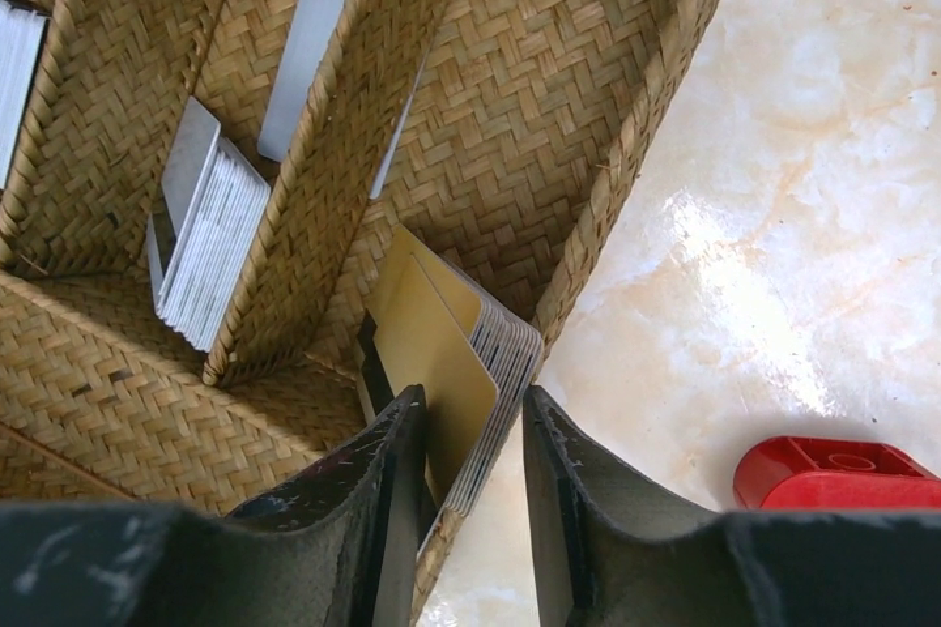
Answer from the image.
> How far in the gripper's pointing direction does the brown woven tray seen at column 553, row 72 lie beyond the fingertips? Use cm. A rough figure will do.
11 centimeters
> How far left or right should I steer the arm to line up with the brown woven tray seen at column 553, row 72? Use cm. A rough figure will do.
3 centimeters to the right
